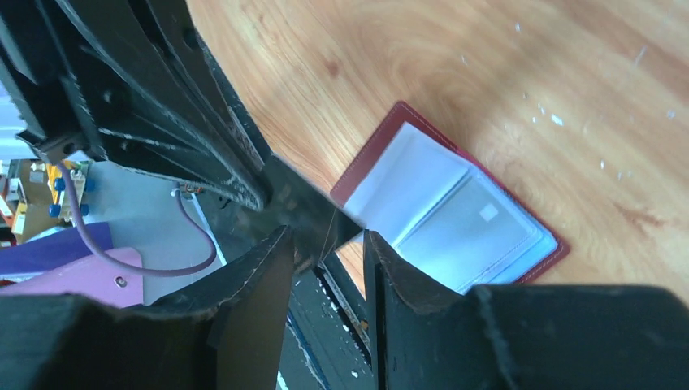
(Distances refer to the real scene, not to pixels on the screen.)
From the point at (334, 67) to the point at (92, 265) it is 521 millimetres.
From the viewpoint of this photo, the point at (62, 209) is 713 millimetres away.
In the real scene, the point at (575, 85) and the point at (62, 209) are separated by 882 millimetres, point to point.
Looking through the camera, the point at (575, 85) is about 218 millimetres away.
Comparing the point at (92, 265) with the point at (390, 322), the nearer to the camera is the point at (390, 322).
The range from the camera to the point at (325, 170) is 346 millimetres.
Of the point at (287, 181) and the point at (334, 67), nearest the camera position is the point at (287, 181).
